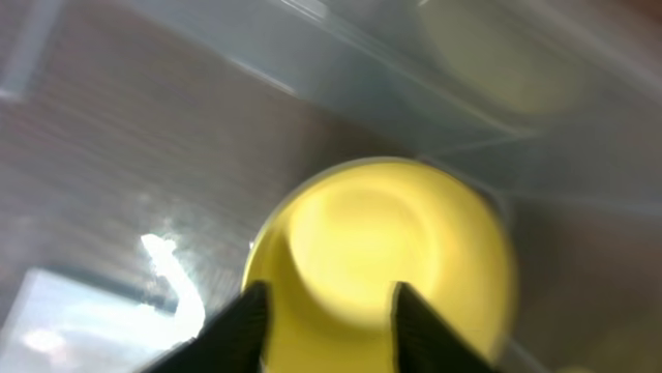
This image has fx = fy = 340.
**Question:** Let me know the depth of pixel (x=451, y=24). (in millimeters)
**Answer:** I'd say 201mm.

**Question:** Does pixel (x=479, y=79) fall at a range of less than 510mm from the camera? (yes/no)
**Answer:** yes

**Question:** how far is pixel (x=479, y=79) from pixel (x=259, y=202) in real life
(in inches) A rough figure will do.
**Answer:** About 6in apart.

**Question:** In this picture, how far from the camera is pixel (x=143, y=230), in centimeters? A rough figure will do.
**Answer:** 18cm.

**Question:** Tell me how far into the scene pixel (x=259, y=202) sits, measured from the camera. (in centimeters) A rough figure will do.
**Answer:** 19cm or so.

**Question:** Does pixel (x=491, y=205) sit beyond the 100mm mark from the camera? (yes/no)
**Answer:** yes

